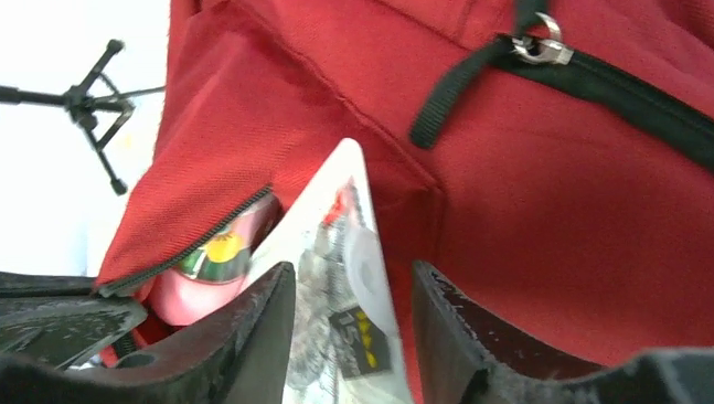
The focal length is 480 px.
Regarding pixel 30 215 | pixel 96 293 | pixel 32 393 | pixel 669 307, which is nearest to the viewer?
pixel 32 393

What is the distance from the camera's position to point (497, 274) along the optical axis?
0.15m

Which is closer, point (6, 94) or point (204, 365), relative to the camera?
point (204, 365)

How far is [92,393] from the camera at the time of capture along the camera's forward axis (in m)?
0.04

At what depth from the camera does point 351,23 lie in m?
0.18

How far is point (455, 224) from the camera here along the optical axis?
15.3 centimetres

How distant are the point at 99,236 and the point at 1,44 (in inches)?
12.31

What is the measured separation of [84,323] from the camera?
0.608 ft

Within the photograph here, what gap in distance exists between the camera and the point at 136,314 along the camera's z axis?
0.20m

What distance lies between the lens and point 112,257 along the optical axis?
181 mm

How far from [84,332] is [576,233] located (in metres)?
0.18

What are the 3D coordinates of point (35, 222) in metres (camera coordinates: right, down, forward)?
(-0.517, 0.033, 0.759)

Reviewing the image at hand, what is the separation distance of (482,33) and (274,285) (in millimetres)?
98

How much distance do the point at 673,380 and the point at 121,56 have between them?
679 millimetres

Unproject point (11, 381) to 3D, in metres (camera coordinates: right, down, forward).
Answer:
(-0.024, 0.012, 0.033)

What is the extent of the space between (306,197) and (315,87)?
5.4 cm

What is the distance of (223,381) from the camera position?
0.222ft

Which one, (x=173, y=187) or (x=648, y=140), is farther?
(x=173, y=187)

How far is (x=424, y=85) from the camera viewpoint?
0.531ft

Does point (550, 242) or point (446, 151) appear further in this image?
point (446, 151)

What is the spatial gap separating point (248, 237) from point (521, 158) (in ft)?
0.38

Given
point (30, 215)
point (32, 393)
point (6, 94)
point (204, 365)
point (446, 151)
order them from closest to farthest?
point (32, 393)
point (204, 365)
point (446, 151)
point (6, 94)
point (30, 215)

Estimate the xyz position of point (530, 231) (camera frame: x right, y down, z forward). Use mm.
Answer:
(50, 8, 138)
